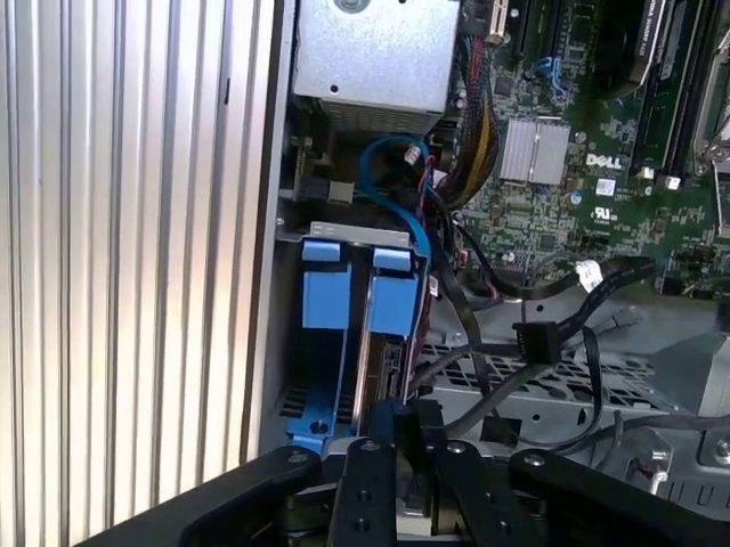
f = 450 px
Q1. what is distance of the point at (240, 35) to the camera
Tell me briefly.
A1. About 0.34 metres from the camera.

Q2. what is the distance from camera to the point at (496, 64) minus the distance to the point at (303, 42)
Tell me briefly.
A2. I'd say 0.13 metres.

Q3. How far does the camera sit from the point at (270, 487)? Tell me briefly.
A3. It's 0.10 metres away.

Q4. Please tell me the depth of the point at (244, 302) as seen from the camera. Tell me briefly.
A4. I'd say 0.37 metres.

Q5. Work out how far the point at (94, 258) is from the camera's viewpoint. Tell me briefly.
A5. About 0.36 metres.

